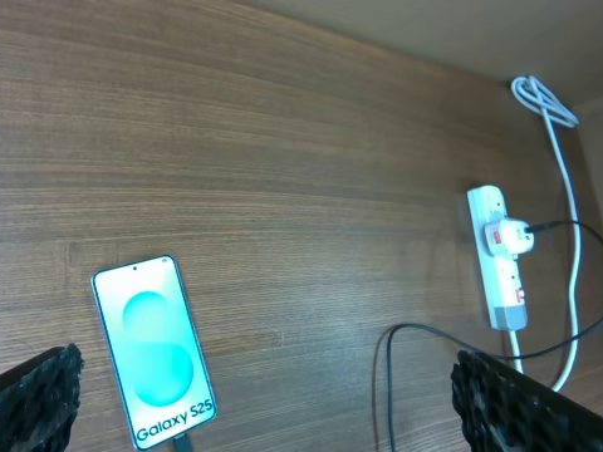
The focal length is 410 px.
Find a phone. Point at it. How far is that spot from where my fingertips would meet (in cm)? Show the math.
Where the fingertips would meet: pixel (269, 370), depth ≈ 9.5 cm
Phone: pixel (151, 334), depth ≈ 33.4 cm
Forward = object depth - fingertip depth = 33.4 - 9.5 = 23.9 cm
Right of the fingertips ≈ -9.9 cm
Down from the fingertips ≈ 5.5 cm
Straight-line distance = sqrt(forward^2 + right^2 + down^2) = sqrt(23.9^2 + (-9.9)^2 + 5.5^2) = 26.4 cm
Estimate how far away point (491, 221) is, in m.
0.56
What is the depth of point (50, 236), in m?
0.32
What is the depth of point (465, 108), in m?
0.65
